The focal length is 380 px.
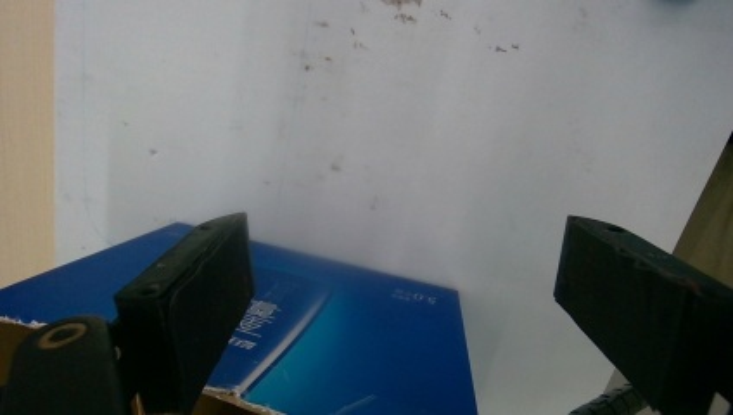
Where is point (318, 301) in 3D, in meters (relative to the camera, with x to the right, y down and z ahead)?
(-0.031, 0.061, 0.244)

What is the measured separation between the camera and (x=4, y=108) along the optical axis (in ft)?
1.06

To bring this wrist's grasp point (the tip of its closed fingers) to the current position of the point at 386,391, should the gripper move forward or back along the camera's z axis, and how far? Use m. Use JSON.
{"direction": "forward", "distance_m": 0.064}

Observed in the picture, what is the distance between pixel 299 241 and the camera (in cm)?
31.1

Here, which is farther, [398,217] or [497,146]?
[398,217]

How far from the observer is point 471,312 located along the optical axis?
0.30 metres

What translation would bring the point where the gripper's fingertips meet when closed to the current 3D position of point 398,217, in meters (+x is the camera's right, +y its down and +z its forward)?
(0.015, -0.001, 0.180)

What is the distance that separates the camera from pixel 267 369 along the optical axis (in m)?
0.18

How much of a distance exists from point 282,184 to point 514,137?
0.18m

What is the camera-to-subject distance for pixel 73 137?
0.32 m

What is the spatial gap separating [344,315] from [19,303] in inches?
6.57

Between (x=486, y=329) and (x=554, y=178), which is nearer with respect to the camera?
(x=554, y=178)

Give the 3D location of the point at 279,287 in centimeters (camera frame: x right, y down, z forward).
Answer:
(-5.9, 5.4, 25.2)

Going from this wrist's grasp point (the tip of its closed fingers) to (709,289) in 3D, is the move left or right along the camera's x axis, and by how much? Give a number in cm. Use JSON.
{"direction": "right", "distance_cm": 4.4}

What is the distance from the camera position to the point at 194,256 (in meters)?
0.07

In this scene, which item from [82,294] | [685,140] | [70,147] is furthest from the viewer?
[70,147]

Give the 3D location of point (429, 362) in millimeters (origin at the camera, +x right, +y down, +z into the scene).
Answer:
(35, 85, 206)

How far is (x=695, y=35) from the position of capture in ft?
0.78

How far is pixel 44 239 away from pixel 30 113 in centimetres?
11.6

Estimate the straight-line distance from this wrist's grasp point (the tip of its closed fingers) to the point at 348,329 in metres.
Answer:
0.13

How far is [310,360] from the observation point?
18.9 centimetres

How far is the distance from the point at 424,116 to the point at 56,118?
0.31m

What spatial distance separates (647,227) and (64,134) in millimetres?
472

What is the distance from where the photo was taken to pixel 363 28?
0.867 feet

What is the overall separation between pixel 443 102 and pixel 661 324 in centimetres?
22.6

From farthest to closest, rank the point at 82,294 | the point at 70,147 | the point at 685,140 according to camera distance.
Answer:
1. the point at 70,147
2. the point at 685,140
3. the point at 82,294
